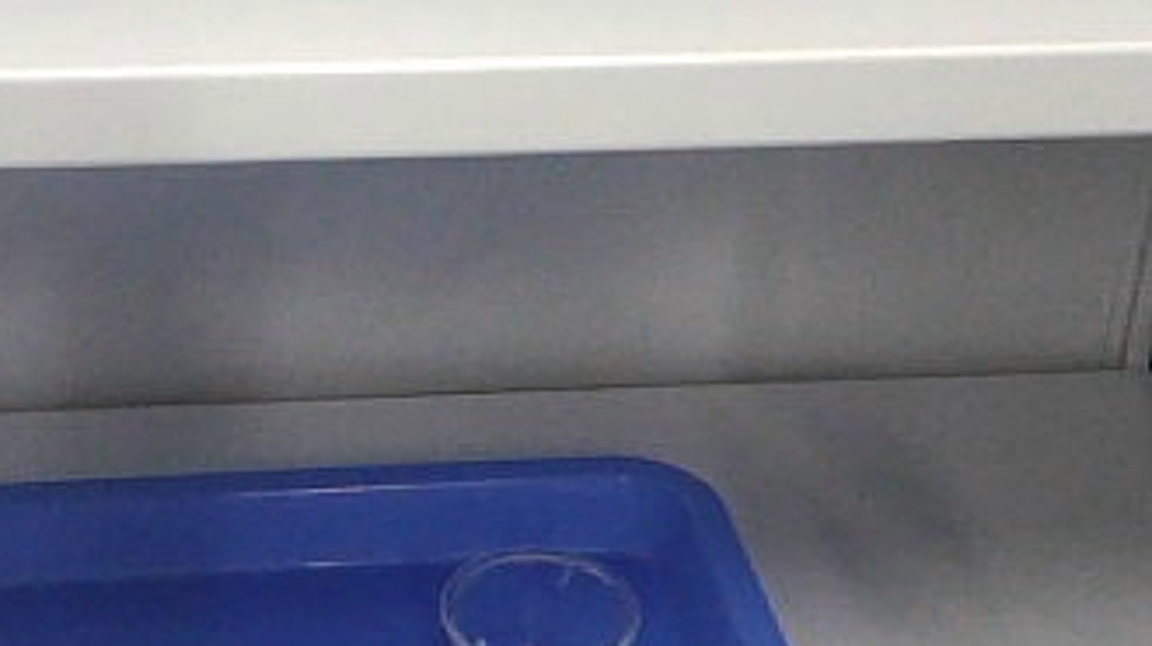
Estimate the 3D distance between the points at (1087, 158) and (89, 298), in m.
0.441
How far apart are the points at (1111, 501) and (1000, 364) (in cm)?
10.9
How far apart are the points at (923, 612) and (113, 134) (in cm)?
41.5
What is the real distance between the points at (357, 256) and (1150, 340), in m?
0.365
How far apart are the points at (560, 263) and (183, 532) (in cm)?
21.6
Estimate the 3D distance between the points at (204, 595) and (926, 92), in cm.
37.5
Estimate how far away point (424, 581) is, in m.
0.637
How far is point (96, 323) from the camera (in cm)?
74.5
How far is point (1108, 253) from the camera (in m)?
0.773
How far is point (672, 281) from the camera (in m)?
0.758
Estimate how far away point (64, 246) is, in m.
0.727
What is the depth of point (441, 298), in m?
0.758
